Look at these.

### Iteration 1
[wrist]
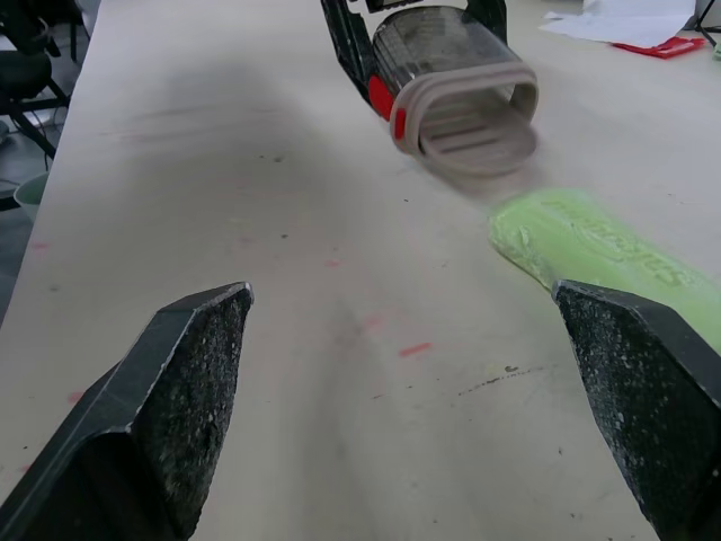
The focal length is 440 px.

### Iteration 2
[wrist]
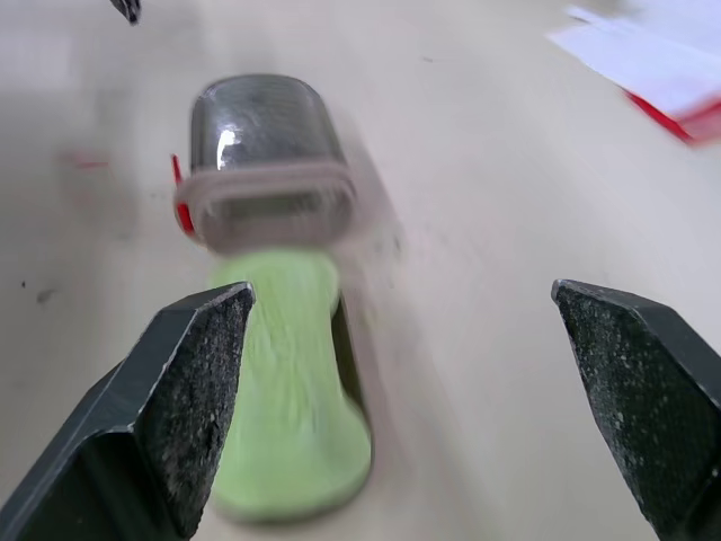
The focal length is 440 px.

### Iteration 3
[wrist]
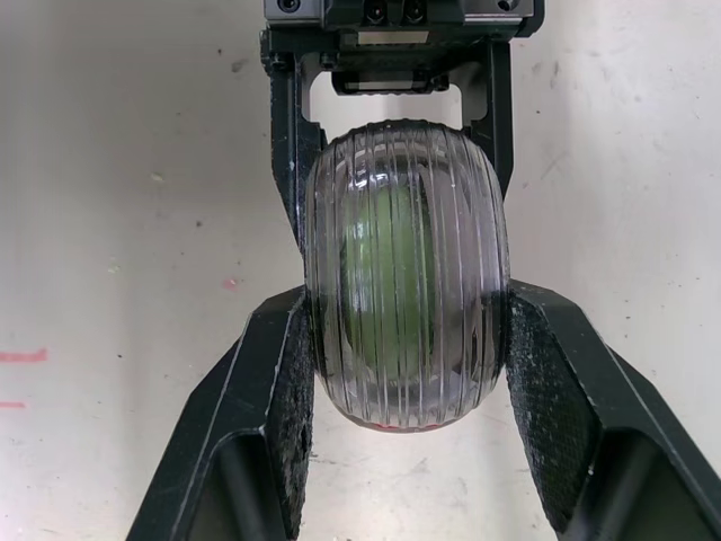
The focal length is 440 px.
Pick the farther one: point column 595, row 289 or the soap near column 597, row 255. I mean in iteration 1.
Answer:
The soap near column 597, row 255 is further away.
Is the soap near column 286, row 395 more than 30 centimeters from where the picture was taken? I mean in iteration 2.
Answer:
no
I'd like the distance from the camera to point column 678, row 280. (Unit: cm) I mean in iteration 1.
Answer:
Point column 678, row 280 sits about 14.5 centimeters away.
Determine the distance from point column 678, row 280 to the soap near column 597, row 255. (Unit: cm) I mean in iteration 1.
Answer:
Looks like 2.6 centimeters.
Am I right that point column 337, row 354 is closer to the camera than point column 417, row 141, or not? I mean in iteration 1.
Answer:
yes
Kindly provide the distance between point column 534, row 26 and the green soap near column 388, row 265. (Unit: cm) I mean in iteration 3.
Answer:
The distance is about 7.9 centimeters.
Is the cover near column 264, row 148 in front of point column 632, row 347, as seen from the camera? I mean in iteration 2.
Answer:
no
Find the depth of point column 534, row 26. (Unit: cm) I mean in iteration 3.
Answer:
The depth is 11.3 centimeters.
